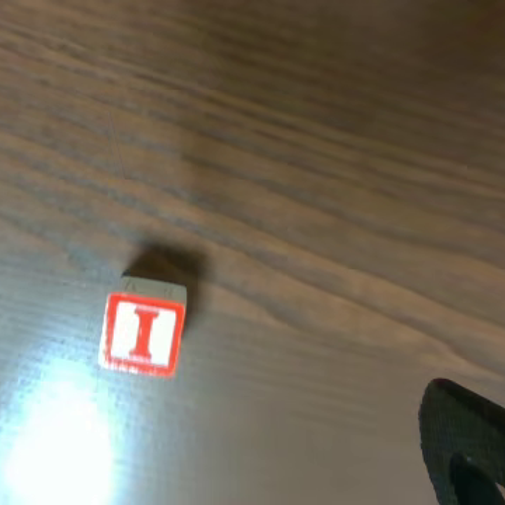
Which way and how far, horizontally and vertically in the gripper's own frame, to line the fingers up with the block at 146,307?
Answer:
left by 0.018m and down by 0.020m
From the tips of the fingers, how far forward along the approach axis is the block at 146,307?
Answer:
0.076m
